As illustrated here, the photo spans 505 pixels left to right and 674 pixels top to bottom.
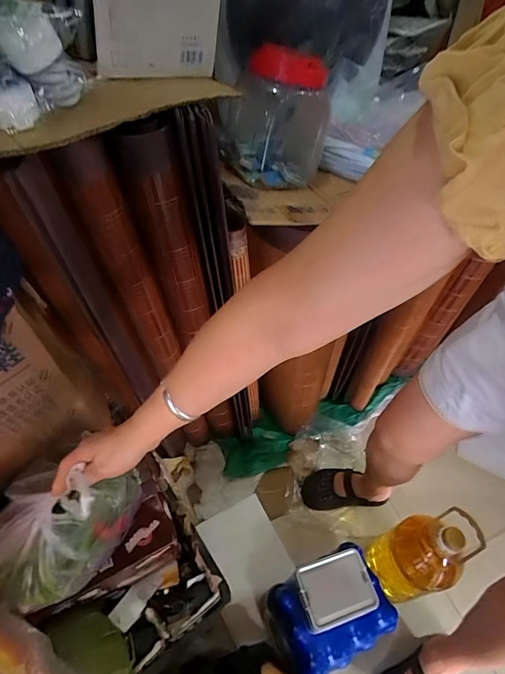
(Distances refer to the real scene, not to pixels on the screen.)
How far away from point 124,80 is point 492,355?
0.620m

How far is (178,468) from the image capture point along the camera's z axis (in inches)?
42.61

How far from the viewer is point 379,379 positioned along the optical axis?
1313mm

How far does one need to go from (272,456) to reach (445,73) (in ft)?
3.453

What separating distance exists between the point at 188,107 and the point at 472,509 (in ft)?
4.091

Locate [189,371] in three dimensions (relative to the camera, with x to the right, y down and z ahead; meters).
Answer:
(-0.062, 0.034, 0.389)

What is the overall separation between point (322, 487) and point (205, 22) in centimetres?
104.4

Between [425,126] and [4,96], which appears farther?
[4,96]

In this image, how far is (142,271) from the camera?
0.589 meters

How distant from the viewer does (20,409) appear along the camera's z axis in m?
0.540

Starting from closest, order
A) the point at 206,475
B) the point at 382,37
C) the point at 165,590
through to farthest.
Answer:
the point at 165,590
the point at 382,37
the point at 206,475

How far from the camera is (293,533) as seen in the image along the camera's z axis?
102.9 centimetres

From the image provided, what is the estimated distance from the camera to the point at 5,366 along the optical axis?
496 millimetres

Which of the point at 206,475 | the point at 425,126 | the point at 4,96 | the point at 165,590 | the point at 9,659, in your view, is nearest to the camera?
the point at 425,126

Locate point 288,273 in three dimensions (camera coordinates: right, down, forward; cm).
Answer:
(2.9, -5.1, 32.2)

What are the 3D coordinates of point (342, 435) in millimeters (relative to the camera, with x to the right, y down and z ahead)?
(269, 295, 1185)

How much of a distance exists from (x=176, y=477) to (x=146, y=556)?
471 millimetres

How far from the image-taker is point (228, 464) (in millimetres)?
1114

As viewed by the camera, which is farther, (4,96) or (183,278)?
(183,278)

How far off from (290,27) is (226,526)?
1075mm

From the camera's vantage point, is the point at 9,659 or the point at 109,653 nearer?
the point at 9,659

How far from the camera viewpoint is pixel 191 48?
0.520 meters

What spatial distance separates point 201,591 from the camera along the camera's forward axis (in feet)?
2.251
